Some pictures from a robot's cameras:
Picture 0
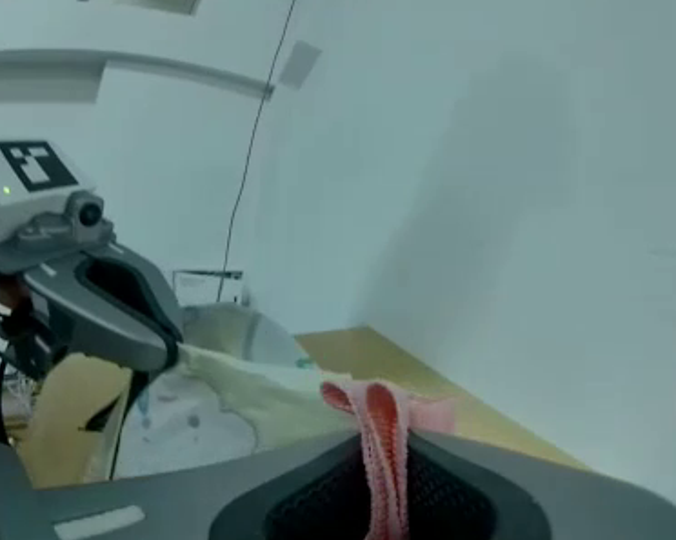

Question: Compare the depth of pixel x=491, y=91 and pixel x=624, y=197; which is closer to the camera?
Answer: Pixel x=624, y=197, it seems.

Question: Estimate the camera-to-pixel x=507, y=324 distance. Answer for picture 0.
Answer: Its depth is about 14.3 inches.

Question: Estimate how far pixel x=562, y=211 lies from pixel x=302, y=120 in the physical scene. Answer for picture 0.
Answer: It's about 38.1 inches.

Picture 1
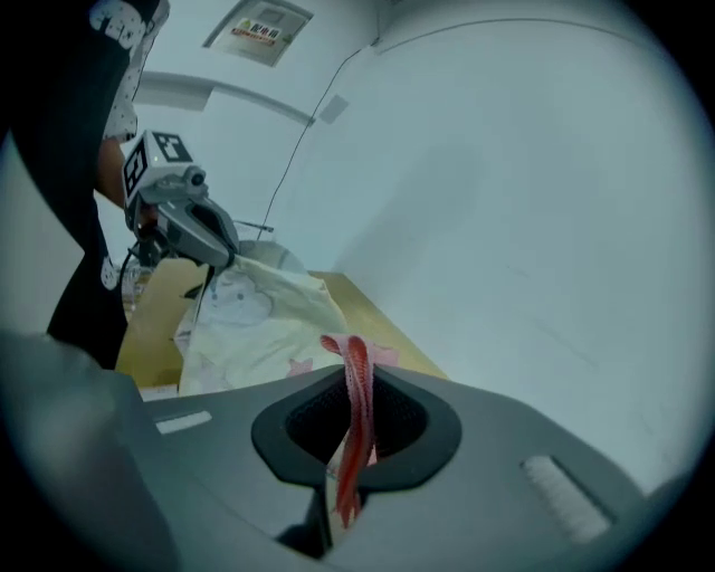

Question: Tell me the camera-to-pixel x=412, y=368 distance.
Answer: I'd estimate 14.6 inches.

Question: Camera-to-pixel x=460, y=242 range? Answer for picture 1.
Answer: The camera is 14.8 inches from pixel x=460, y=242.

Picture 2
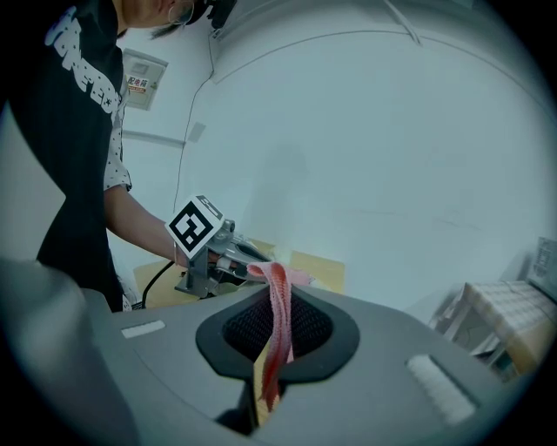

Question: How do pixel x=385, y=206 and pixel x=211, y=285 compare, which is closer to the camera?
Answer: Pixel x=211, y=285 is the nearer one.

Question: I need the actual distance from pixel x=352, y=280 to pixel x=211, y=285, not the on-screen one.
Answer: Around 23.7 inches.

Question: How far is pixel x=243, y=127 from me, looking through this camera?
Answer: It's roughly 29.2 inches from the lens.

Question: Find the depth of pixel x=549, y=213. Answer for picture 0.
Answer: The depth is 12.5 inches.

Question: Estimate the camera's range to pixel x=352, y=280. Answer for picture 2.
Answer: Around 21.3 inches.

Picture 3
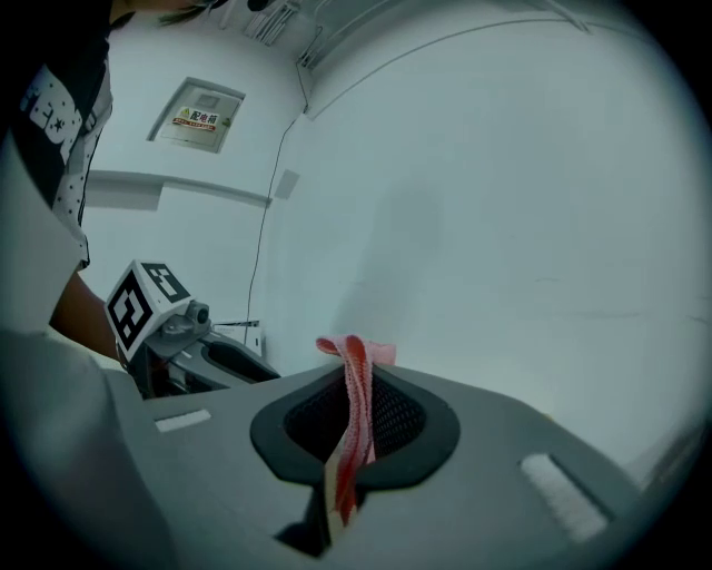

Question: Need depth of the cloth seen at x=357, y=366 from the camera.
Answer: The camera is 3.4 inches from the cloth seen at x=357, y=366.

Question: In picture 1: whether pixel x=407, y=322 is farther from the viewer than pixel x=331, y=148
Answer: no

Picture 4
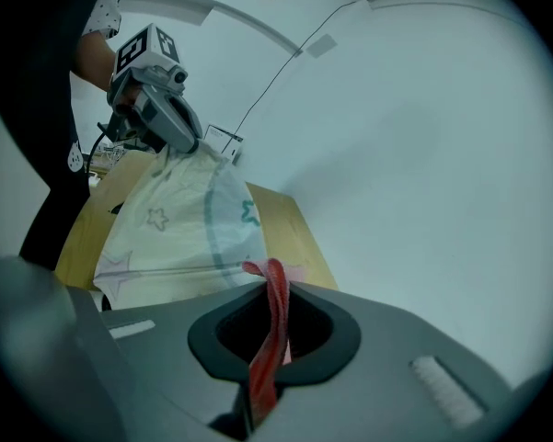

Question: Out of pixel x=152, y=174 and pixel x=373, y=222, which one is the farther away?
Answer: I'd go with pixel x=373, y=222.

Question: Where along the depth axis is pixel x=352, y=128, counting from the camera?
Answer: Depth: 15.6 inches.

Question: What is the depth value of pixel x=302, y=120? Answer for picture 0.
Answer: It's roughly 39.7 inches from the lens.

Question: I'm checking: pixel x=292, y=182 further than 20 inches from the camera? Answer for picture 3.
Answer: yes

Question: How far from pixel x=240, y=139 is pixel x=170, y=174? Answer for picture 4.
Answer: Around 41.3 inches, point to point.

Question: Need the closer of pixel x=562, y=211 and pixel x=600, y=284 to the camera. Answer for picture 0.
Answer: Pixel x=600, y=284, it seems.

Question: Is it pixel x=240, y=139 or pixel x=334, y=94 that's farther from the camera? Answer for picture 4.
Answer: I'd go with pixel x=240, y=139.

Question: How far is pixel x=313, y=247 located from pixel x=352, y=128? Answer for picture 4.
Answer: ~17.6 inches

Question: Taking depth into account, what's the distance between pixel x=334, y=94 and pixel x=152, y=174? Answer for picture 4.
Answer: 29.0 inches or so.

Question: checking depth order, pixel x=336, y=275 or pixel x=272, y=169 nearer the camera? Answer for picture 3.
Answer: Closer: pixel x=336, y=275

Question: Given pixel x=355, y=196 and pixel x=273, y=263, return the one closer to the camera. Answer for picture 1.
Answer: Pixel x=273, y=263 sits closer.

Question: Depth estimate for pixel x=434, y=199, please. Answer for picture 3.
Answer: I'd estimate 16.2 inches.

